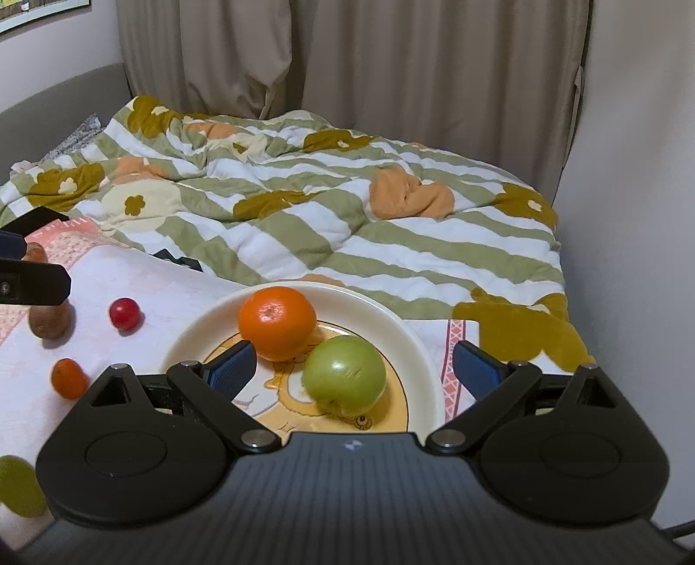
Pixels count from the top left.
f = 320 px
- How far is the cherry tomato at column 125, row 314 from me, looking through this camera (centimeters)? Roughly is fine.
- 24 centimeters
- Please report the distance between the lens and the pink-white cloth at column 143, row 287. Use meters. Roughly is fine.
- 0.29 meters
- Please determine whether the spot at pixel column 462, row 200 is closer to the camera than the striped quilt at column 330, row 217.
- No
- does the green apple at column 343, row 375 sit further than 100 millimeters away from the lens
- Yes
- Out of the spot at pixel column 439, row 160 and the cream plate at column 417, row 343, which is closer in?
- The cream plate at column 417, row 343
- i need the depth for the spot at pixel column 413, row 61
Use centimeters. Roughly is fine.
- 103 centimeters
